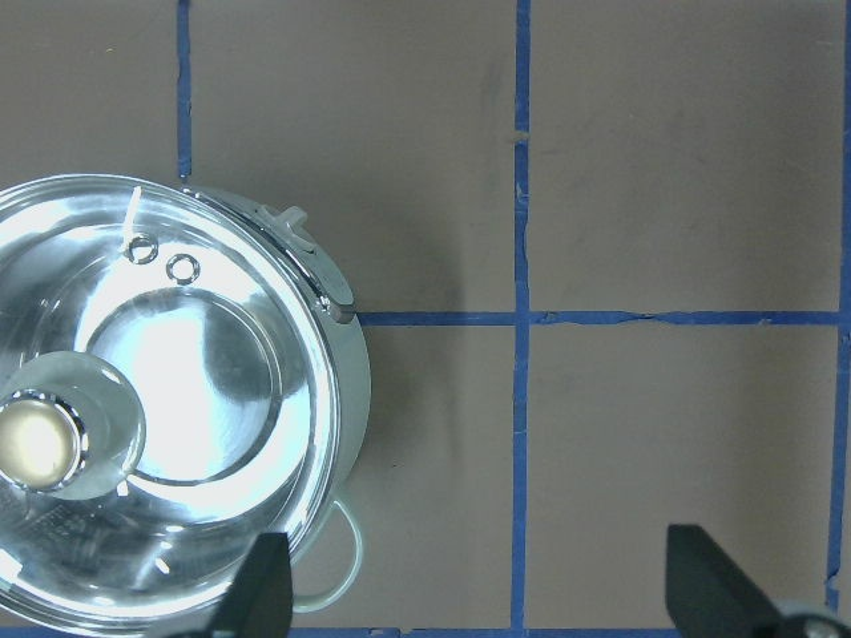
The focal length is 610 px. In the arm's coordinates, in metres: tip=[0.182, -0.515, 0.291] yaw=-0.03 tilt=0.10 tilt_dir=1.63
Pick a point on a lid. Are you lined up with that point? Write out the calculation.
Lid: at (178, 531)
Going straight down, the gripper lands at: (450, 400)
Error right in the image ≈ -0.175 m
Error up in the image ≈ -0.072 m
Image right, in the arm's axes = (cos(yaw), sin(yaw)) = (cos(-0.03), sin(-0.03)) = (1.000, -0.030)
Image up, in the arm's axes = (-sin(yaw), cos(yaw)) = (0.030, 1.000)
Move = error right × image right + error up × image up = -0.175 × (1.000, -0.030) + (-0.072) × (0.030, 1.000) = (-0.177, -0.067) m
New position = tip + move = (0.182, -0.515) + (-0.177, -0.067) = (0.005, -0.582) m
Distance to move = √((-0.177)² + (-0.067)²) = 0.189 m
Lined up (within 0.02 m)? 0.189 ≥ 0.02, so no
